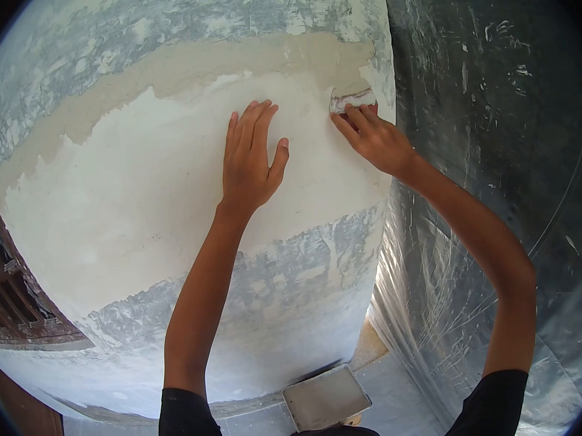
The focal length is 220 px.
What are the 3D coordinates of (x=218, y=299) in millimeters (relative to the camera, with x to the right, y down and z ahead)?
(-108, 121, 305)

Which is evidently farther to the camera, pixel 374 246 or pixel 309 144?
pixel 374 246

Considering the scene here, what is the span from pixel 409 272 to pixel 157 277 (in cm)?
73.6

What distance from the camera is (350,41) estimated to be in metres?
0.29

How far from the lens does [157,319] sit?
0.41 m

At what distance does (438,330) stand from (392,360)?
931 mm

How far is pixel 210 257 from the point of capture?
0.29 m

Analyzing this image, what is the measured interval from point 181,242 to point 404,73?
541 mm

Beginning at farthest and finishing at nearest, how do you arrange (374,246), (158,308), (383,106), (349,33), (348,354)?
(348,354) > (374,246) > (158,308) > (383,106) > (349,33)

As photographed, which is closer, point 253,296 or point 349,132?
point 349,132

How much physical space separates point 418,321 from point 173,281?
876 millimetres

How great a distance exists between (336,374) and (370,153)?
103.7 centimetres

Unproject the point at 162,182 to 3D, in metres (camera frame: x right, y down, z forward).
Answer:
(-0.197, -0.055, 0.300)

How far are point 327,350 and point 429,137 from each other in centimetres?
84.0

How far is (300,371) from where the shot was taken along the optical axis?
33.01 inches

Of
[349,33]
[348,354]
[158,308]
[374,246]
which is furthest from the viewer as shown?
[348,354]

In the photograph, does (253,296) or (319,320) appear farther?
(319,320)

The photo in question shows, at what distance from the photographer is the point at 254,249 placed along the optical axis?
0.43 meters

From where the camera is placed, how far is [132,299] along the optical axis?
14.39 inches

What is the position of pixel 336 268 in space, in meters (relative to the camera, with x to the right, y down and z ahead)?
(0.114, 0.124, 0.537)

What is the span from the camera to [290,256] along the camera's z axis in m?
0.46

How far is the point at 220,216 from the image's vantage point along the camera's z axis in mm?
313

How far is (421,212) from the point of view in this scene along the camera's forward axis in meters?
0.50
